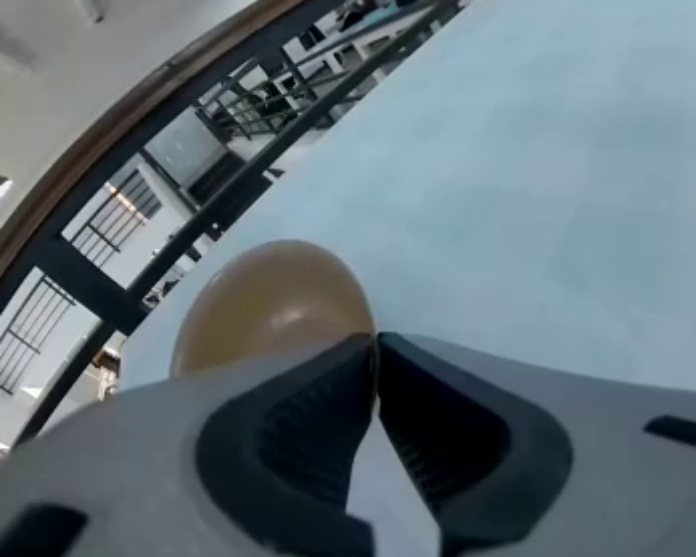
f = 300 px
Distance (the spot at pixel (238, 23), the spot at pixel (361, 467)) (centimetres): 59.7
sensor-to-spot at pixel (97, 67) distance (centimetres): 346.3
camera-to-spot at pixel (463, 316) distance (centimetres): 15.4
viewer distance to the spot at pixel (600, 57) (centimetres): 17.5
